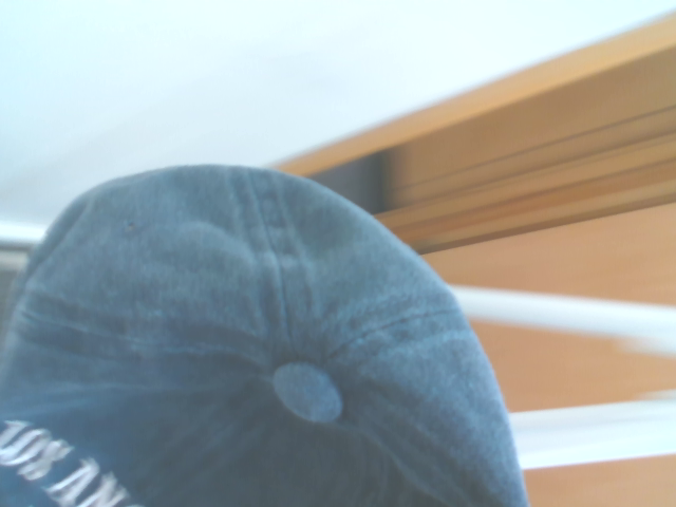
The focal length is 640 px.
**Question:** distance camera the point at (310, 149)
No need to be exact.
**Answer:** 0.89 metres.

**Question:** The point at (321, 136): less than 0.36 metres from camera?
**Answer:** No.

**Question:** Work out how far the point at (248, 142) is from the point at (321, 136). No need to be exact.
**Answer:** 0.10 metres.

**Question:** Find the depth of the point at (274, 135). No need to be exact.
**Answer:** 0.83 metres.

**Question:** What's the distance to the point at (529, 73) from the camera position? No need to be exact.
**Answer:** 0.75 metres.

**Question:** At what distance from the camera does the point at (240, 145) appear? No need to be exact.
**Answer:** 0.84 metres.

**Question:** What is the true 3D distance from the point at (310, 149) to the point at (240, 145)? No need to be exact.
**Answer:** 0.10 metres.

